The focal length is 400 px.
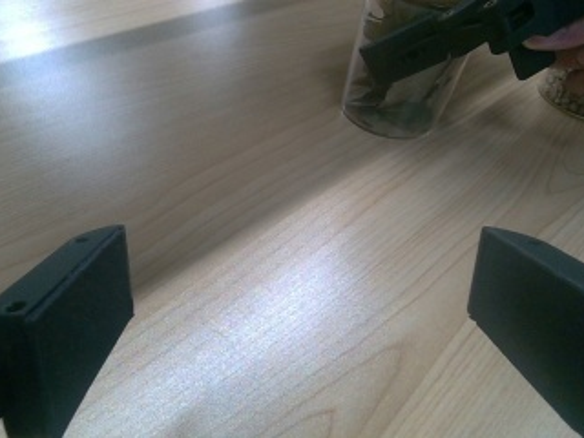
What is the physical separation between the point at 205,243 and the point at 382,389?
0.312 feet

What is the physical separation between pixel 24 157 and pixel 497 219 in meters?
0.252

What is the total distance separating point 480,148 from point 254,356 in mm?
192

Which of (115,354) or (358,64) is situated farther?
(358,64)

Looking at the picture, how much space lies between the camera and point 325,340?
0.515ft

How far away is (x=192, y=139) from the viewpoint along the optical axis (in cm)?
22.7

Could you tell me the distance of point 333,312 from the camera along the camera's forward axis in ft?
0.542

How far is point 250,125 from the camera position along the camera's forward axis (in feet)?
0.792

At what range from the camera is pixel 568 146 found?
263 mm

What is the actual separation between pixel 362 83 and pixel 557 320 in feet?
0.628

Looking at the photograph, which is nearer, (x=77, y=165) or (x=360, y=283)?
(x=360, y=283)

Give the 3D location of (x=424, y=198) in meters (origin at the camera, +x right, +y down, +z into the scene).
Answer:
(0.070, -0.011, 0.217)

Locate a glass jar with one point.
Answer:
(398,101)

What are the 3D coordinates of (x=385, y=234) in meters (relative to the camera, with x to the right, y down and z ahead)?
(0.045, 0.008, 0.197)

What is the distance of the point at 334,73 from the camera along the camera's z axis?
294mm

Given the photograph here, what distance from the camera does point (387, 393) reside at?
0.147 metres

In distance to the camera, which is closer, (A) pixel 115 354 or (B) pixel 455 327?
(A) pixel 115 354

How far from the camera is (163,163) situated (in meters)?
0.212
